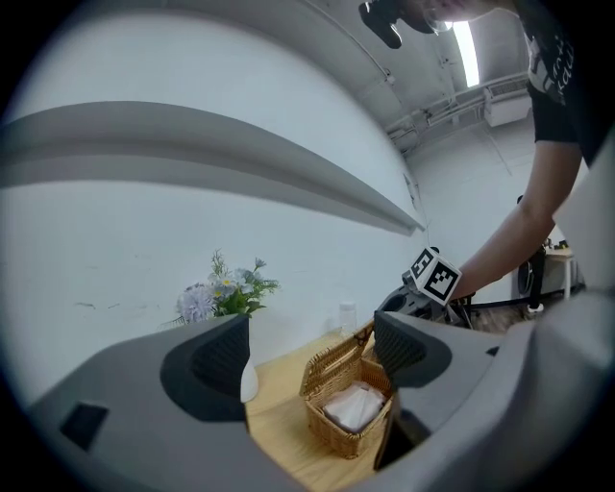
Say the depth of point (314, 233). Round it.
Approx. 26 inches.
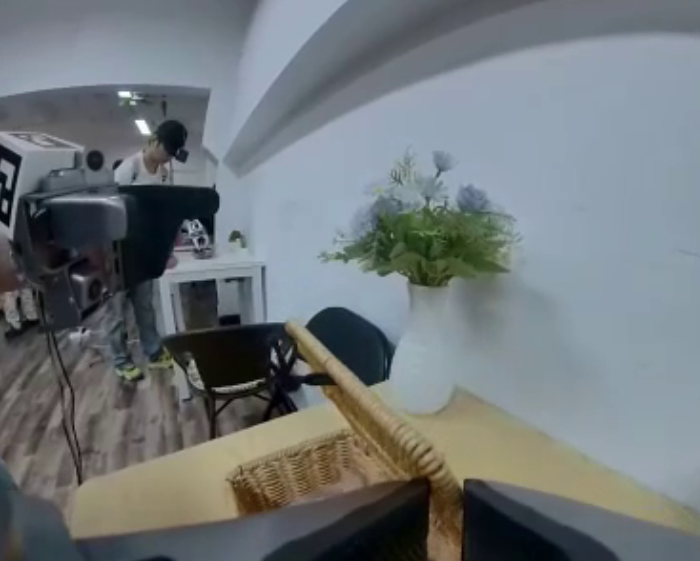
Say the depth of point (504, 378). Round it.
Approx. 15 inches.
